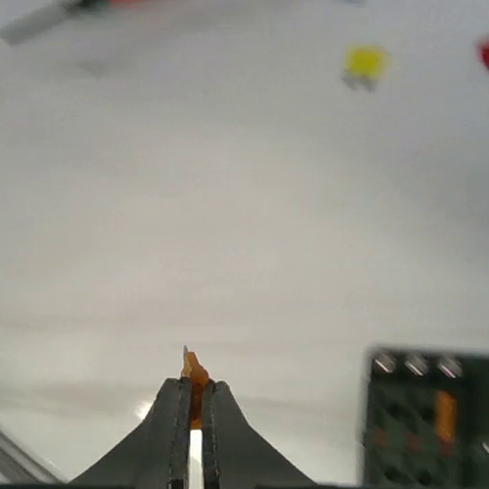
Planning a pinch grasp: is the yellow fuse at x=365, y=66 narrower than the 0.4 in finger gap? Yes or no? no
